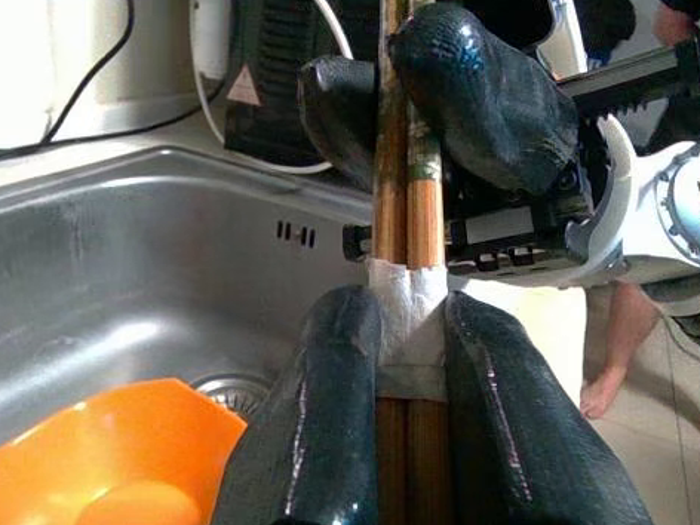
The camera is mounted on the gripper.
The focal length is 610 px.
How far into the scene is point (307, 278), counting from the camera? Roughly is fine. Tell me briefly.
Point (307, 278) has a depth from the camera of 62 cm.

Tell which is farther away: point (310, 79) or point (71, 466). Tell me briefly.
In this photo, of point (310, 79) and point (71, 466), the more distant one is point (71, 466).

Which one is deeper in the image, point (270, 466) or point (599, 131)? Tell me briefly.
Between point (599, 131) and point (270, 466), the one lying at greater depth is point (599, 131).

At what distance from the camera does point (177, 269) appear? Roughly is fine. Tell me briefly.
From the lens, point (177, 269) is about 64 cm away.

